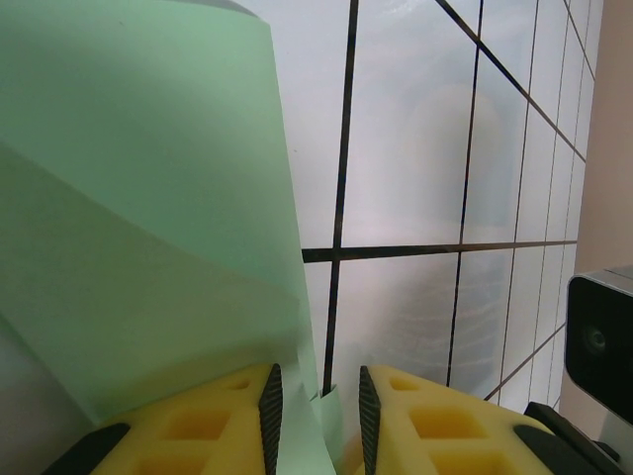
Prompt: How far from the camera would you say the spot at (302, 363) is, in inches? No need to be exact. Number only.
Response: 4

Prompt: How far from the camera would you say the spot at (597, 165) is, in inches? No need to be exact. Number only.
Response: 21

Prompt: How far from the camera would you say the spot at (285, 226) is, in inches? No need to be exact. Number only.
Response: 4

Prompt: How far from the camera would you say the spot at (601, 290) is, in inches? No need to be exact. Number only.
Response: 5

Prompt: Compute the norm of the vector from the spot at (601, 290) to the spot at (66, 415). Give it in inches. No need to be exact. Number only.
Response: 6

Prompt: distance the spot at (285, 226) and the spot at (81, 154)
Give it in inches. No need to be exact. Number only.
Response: 2

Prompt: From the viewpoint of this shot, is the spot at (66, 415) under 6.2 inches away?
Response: Yes

